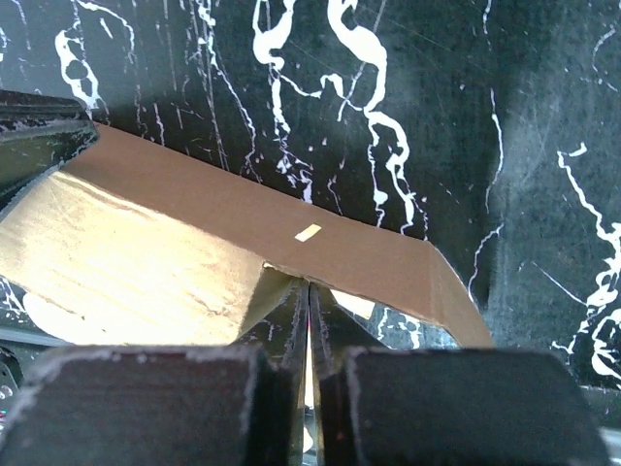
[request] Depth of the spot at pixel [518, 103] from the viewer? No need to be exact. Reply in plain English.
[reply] The photo places the spot at pixel [518, 103] at a depth of 16 centimeters.
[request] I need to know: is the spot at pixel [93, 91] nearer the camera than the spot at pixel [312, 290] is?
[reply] no
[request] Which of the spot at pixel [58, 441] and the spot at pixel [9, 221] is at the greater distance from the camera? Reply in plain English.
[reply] Between the spot at pixel [58, 441] and the spot at pixel [9, 221], the more distant from the lens is the spot at pixel [9, 221].
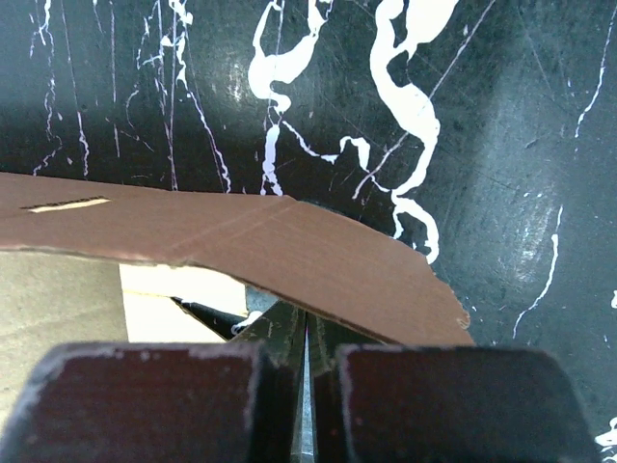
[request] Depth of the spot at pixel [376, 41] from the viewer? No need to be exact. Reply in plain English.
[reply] The photo places the spot at pixel [376, 41] at a depth of 11 centimeters.
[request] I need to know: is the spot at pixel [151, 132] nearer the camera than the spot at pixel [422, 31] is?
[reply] no
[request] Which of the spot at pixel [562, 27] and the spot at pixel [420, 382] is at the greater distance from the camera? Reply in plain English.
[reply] Between the spot at pixel [562, 27] and the spot at pixel [420, 382], the more distant from the lens is the spot at pixel [562, 27].
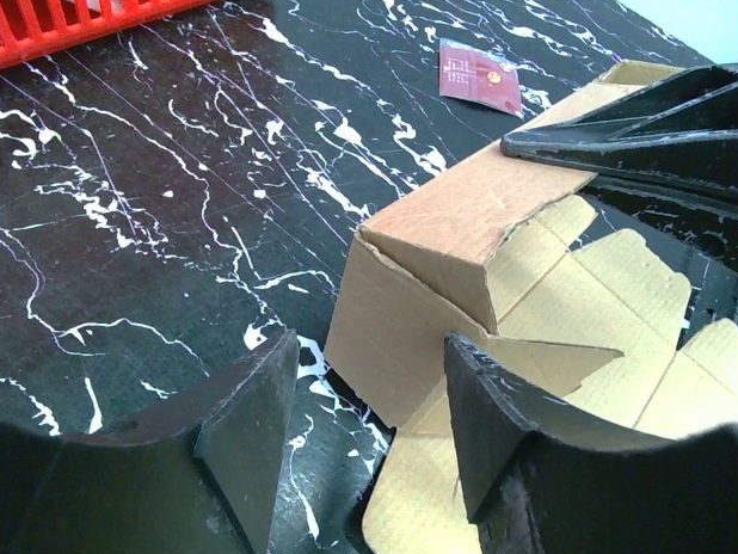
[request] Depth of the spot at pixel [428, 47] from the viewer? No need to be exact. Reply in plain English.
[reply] The photo places the spot at pixel [428, 47] at a depth of 39 centimeters.
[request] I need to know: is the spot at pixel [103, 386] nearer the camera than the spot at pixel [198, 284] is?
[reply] yes
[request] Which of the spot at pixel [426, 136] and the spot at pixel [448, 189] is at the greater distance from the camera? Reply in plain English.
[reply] Between the spot at pixel [426, 136] and the spot at pixel [448, 189], the more distant from the lens is the spot at pixel [426, 136].
